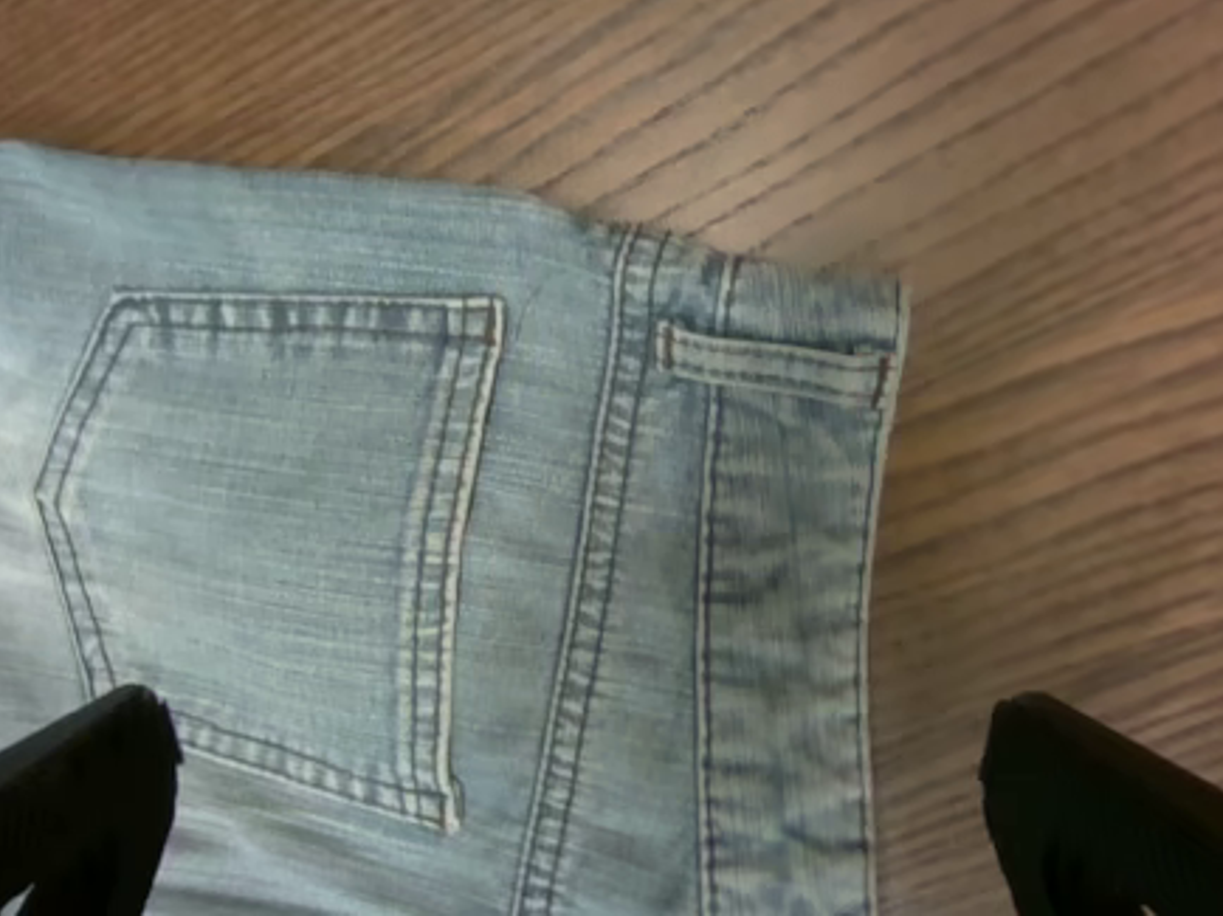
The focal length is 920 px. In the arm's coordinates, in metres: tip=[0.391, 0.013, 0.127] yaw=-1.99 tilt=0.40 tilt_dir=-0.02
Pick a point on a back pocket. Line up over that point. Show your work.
Back pocket: at (257, 469)
Where the gripper would land: (669, 510)
Error right in the picture ≈ -0.112 m
Error up in the picture ≈ 0.007 m
Picture right, in the arm's axes = (cos(yaw), sin(yaw)) = (cos(-1.99), sin(-1.99)) = (-0.407, -0.913)
Picture up, in the arm's axes = (-sin(yaw), cos(yaw)) = (0.913, -0.407)
Move = error right * picture right + error up * picture up = -0.112 * (-0.407, -0.913) + 0.007 * (0.913, -0.407) = (0.052, 0.099) m
New position = tip + move = (0.391, 0.013) + (0.052, 0.099) = (0.443, 0.112) m
Length of the move = sqrt(0.052^2 + 0.099^2) = 0.112 m
Lined up before the move (within 0.02 m)? 0.112 >= 0.02, so no
